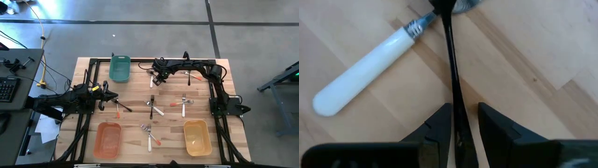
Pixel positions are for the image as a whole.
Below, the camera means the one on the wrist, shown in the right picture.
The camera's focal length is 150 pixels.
### Up-down offset from the TCP line to the black utensil near (451, 56), per the wrist camera in cm? A rough figure will do.
up by 4 centimeters

### Up-down offset from the TCP line to the white-handled fork near (365, 75), per the wrist camera in cm? A rough figure will do.
up by 3 centimeters

### Relative to my fingertips, how far to the side is the black utensil near (451, 56) in cm? A rough figure will do.
left by 1 centimeter

### sideways move needed to align with the white-handled fork near (365, 75) in cm? A rough figure will do.
left by 7 centimeters

